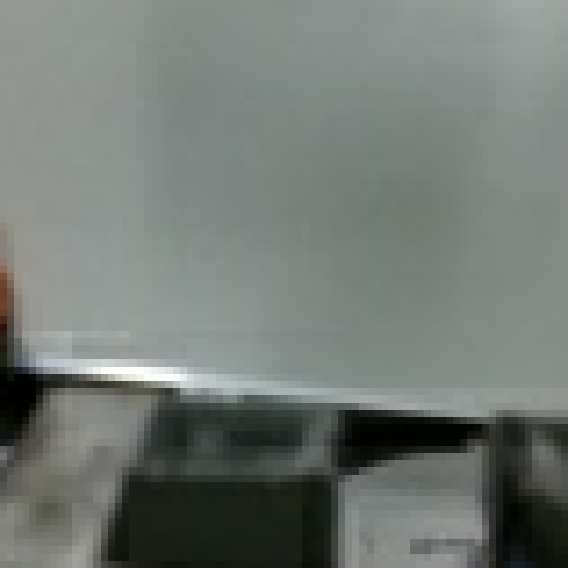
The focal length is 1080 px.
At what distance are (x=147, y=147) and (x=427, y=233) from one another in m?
0.06

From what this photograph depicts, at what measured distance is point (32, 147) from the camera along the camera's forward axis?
238 mm

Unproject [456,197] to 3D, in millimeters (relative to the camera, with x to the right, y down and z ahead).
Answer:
(37, -18, 232)

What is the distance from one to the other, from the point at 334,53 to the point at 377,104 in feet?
0.04

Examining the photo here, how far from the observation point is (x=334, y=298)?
24.6 centimetres

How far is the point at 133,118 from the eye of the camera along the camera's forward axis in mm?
233

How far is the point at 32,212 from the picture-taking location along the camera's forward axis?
245mm

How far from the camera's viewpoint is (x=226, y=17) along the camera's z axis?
221 millimetres

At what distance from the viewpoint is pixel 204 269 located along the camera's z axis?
24.6cm

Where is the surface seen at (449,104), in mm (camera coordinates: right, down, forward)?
(34, -37, 223)

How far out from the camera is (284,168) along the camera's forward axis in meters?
0.23

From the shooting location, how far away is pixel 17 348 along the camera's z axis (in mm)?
261

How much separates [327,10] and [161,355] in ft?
0.29

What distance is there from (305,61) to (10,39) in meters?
0.06

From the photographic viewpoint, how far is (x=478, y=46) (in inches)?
8.56

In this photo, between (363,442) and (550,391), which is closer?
(550,391)

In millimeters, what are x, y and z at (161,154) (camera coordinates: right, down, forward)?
(-26, -27, 235)

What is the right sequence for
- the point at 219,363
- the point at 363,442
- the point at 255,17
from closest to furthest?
the point at 255,17
the point at 219,363
the point at 363,442

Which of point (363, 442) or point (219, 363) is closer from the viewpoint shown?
point (219, 363)

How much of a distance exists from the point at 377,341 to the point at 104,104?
0.260ft

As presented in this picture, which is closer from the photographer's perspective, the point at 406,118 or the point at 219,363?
the point at 406,118

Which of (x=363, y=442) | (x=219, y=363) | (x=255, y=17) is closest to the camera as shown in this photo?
(x=255, y=17)
